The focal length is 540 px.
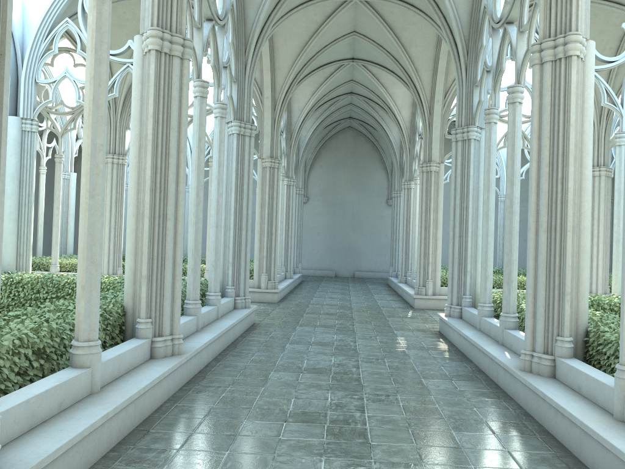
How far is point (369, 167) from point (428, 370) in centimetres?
2128

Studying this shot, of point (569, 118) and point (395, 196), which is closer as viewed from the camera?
point (569, 118)

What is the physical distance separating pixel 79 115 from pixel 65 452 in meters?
14.3

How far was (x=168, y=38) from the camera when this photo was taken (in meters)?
6.16

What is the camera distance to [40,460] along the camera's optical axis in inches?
128

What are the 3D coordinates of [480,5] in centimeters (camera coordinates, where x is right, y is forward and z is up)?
(312, 1009, 427)

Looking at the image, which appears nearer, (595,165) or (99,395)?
(99,395)

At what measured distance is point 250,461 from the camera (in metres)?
4.21

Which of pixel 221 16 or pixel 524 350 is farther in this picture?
pixel 221 16

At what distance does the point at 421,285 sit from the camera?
15169mm

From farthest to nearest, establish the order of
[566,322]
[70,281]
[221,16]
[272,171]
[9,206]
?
[272,171]
[9,206]
[70,281]
[221,16]
[566,322]

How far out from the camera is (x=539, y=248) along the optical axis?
6016 mm

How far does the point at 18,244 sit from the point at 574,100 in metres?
10.4

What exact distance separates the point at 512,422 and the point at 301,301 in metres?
10.5

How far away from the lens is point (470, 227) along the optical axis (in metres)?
10.4

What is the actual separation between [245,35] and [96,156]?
6899 mm

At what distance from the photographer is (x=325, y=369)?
7346mm

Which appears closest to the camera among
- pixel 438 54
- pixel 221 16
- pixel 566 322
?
pixel 566 322

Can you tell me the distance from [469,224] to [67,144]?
16222 millimetres

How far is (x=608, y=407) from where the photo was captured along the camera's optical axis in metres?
4.62

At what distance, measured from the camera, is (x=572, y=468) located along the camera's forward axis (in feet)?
14.1

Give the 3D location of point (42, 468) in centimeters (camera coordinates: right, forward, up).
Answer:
(-163, 327, -141)

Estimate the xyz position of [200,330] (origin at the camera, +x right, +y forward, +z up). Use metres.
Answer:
(-1.66, 8.03, -1.42)
